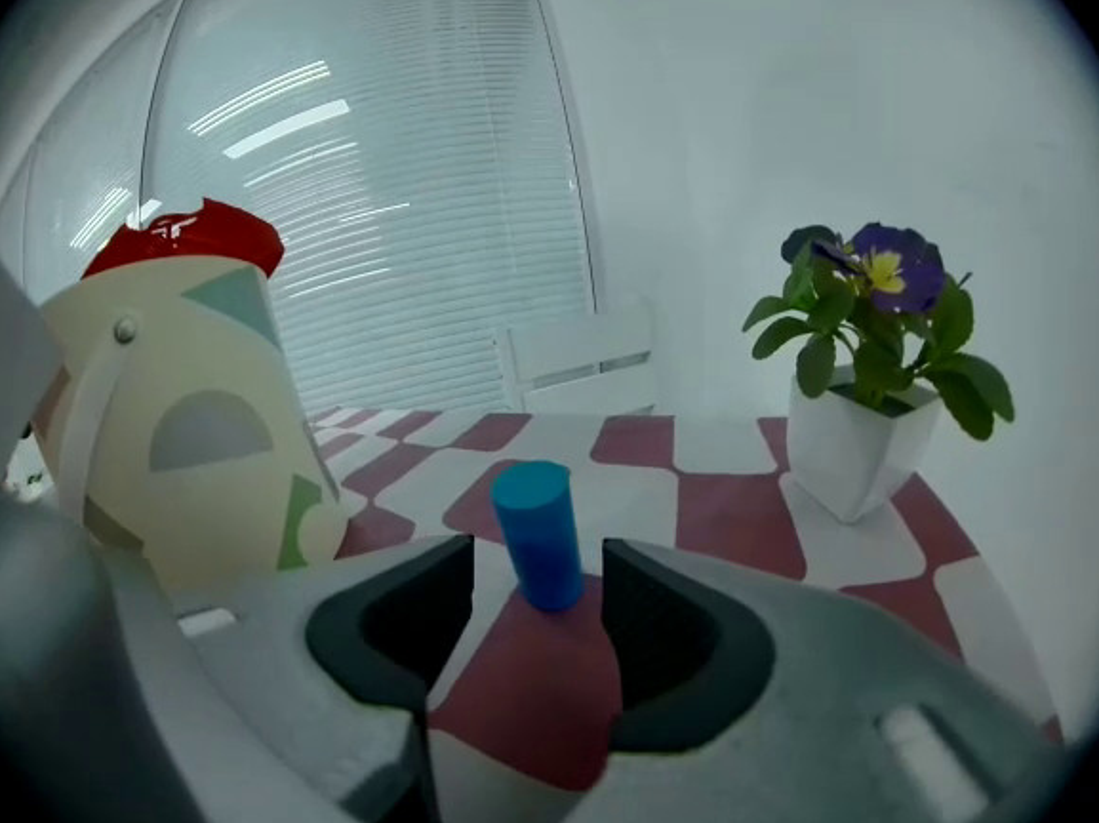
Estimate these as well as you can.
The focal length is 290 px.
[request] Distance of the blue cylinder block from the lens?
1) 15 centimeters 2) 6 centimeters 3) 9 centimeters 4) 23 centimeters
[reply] 3) 9 centimeters
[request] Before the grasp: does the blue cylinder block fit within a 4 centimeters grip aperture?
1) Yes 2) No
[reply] 1) Yes
